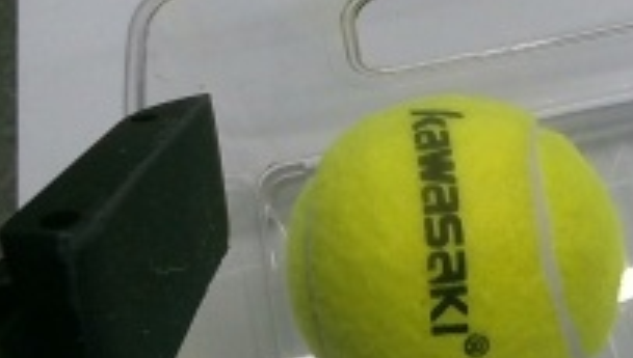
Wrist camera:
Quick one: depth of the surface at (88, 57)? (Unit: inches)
Approximately 8.8 inches
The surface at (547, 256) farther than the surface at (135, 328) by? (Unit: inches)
Approximately 0.9 inches
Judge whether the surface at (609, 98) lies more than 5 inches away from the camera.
Yes
